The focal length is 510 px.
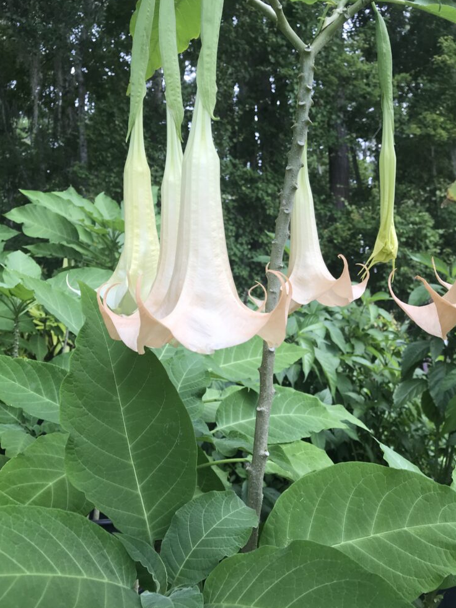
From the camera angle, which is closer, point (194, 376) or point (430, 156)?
point (194, 376)

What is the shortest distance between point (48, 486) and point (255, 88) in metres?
6.91

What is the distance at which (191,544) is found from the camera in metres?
0.36

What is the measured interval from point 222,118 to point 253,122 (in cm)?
49

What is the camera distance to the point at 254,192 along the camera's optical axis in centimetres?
629

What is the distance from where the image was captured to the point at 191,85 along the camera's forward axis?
5.30 m

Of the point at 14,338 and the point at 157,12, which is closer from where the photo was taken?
the point at 157,12

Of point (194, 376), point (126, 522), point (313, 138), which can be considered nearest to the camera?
point (126, 522)

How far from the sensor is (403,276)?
6.33m

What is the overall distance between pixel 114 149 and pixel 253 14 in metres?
2.45

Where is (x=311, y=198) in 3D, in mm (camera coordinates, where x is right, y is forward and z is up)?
(73, 441, 92)

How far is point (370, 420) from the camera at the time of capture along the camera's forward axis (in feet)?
4.82

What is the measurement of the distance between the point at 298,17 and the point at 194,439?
6.74m

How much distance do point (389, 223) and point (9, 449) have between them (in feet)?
1.36

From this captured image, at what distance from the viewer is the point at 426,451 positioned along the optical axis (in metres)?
1.56

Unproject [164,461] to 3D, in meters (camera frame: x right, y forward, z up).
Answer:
(-0.05, 0.37, -0.12)

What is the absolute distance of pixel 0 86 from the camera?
592 cm

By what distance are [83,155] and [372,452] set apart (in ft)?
18.4

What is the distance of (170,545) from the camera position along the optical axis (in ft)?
1.20

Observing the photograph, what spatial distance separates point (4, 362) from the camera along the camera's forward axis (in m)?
0.50

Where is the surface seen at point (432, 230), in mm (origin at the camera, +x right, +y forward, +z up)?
(2630, 6553, 953)

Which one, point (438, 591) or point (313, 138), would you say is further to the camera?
point (313, 138)

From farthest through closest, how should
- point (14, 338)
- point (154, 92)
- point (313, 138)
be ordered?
point (313, 138) > point (154, 92) > point (14, 338)
